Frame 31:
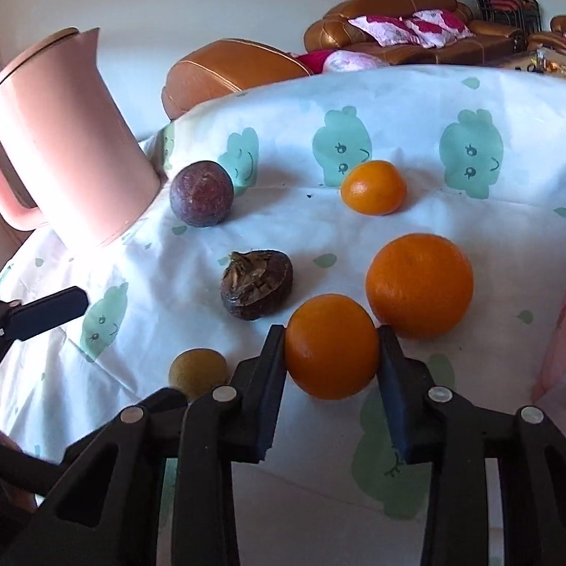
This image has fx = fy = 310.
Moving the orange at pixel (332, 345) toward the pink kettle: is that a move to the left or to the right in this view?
left
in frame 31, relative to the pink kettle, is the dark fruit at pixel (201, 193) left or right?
right
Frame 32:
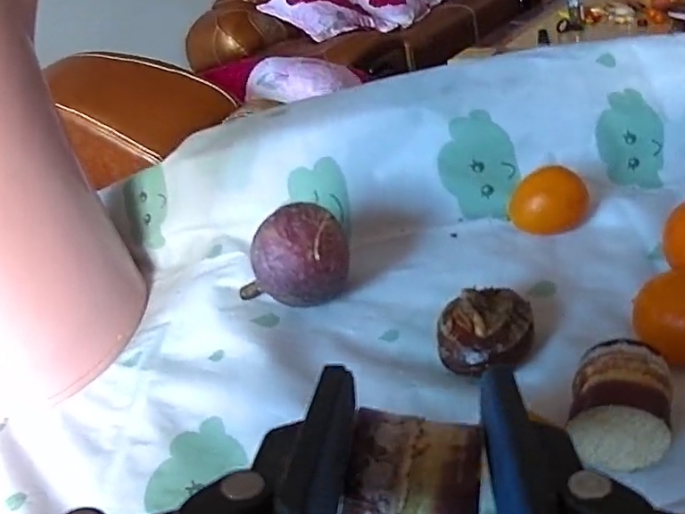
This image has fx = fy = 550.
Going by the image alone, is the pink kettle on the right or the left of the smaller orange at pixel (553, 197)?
left
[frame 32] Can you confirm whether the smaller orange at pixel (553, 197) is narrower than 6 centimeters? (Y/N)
Y
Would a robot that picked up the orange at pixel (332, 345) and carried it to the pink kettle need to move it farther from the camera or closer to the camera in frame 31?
farther
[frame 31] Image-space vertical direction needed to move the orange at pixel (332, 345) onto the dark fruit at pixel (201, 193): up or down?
up
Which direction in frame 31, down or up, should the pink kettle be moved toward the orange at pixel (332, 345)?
down
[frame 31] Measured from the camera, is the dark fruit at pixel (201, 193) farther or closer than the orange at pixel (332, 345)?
farther
